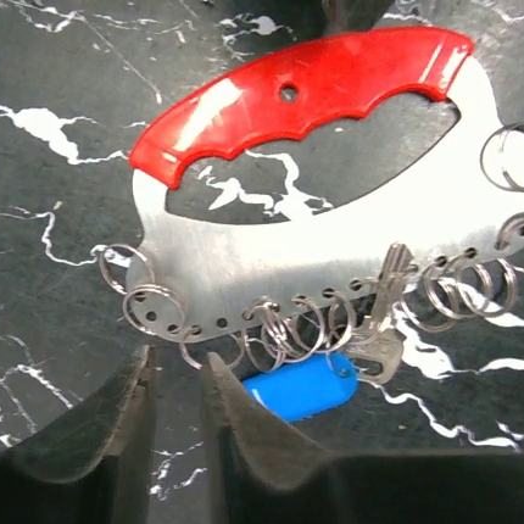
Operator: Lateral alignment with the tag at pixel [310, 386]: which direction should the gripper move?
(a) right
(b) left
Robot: a
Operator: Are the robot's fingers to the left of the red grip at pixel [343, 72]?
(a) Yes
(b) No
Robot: a
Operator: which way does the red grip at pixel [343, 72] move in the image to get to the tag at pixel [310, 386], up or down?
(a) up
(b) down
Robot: b
